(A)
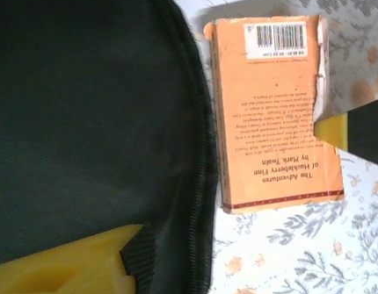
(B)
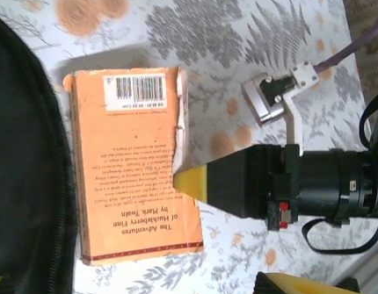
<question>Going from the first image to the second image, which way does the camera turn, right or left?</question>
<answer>right</answer>
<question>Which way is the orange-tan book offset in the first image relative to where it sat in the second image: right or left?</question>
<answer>right</answer>
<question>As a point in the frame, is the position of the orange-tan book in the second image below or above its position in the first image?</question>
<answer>below</answer>
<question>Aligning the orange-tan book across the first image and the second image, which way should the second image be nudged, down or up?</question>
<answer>up</answer>
